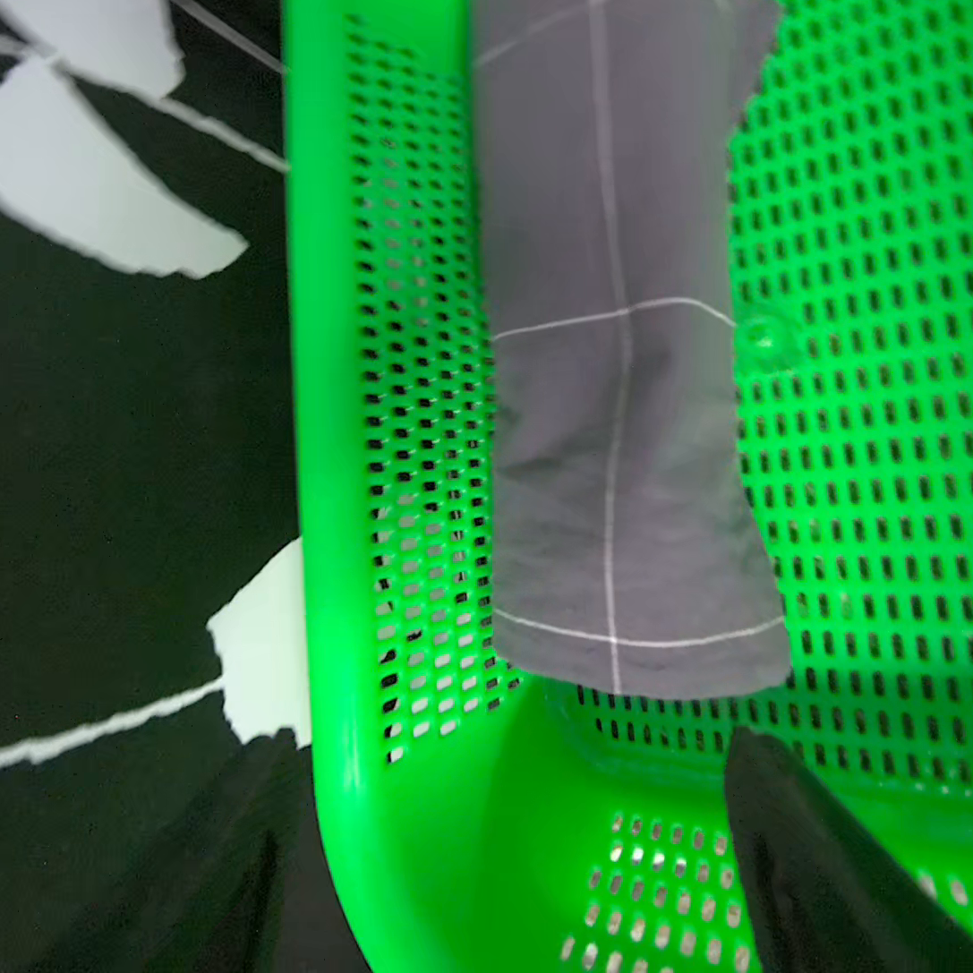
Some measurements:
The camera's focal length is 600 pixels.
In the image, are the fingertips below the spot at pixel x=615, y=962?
No.

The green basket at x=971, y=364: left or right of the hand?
For alignment with the green basket at x=971, y=364, the direction of travel is right.

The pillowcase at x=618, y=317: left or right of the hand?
For alignment with the pillowcase at x=618, y=317, the direction of travel is right.

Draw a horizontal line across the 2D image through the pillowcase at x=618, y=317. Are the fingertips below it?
Yes.

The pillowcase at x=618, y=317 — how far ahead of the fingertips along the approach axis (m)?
Moving straight along its axis, the tool tip reaches the level of the pillowcase at x=618, y=317 after 0.12 m.

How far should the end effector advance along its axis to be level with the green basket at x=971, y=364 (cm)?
Along the gripper's pointing direction, the green basket at x=971, y=364 lies ahead of the fingertips by 11 cm.

